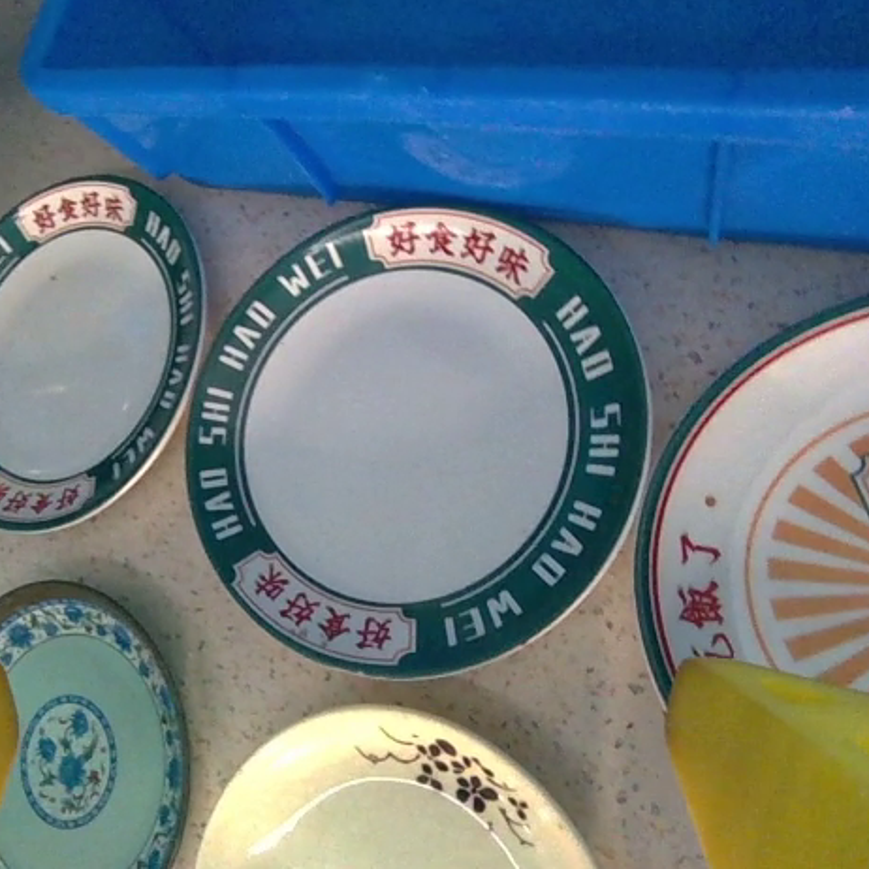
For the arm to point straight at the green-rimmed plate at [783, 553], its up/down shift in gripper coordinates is 6.4 centimetres down.
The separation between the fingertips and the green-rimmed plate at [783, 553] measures 19.3 centimetres.
